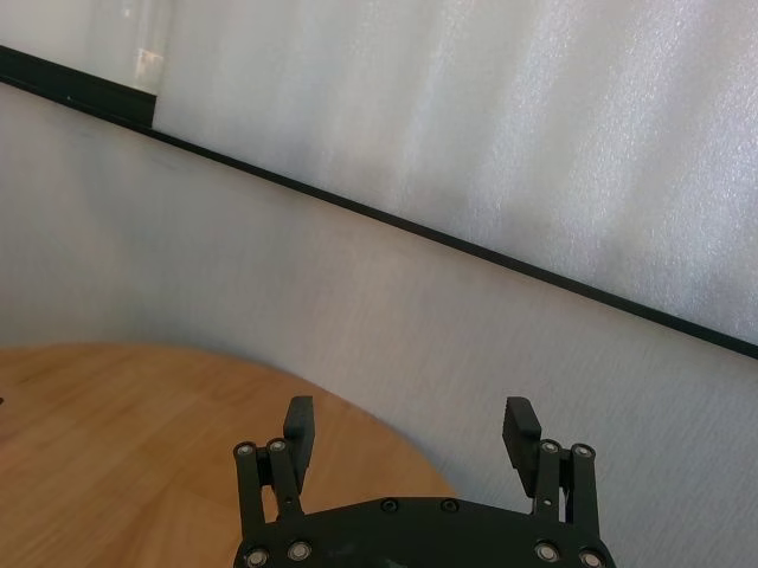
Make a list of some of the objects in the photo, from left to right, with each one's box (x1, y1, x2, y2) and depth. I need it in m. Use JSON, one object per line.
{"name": "frosted glass window", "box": [0, 0, 173, 92], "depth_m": 0.651}
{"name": "frosted glass window", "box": [155, 0, 758, 342], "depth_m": 0.433}

